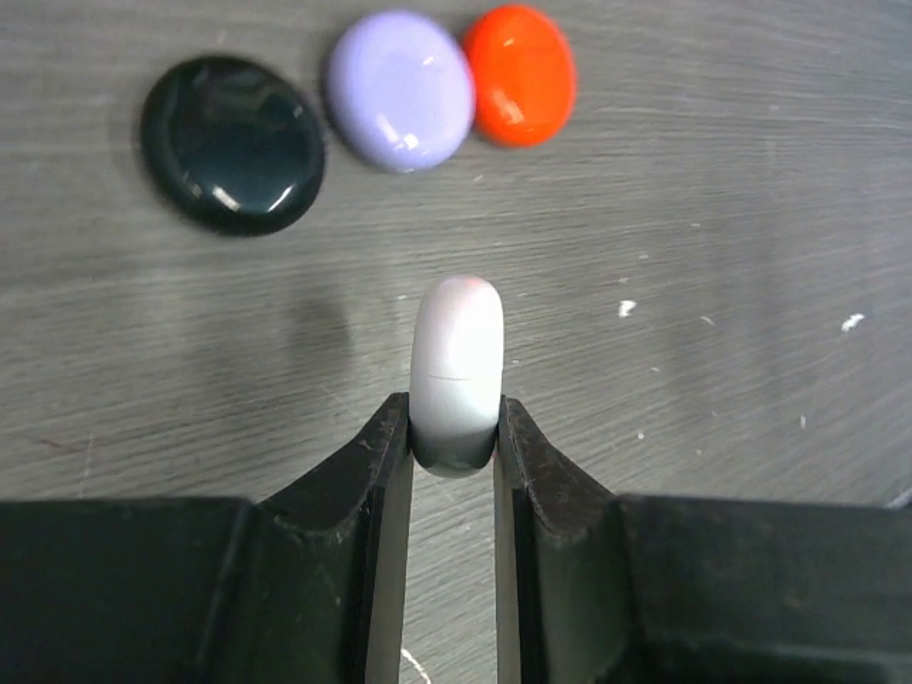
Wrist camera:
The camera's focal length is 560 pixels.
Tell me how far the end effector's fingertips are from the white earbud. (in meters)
Around 0.036 m to the white earbud.
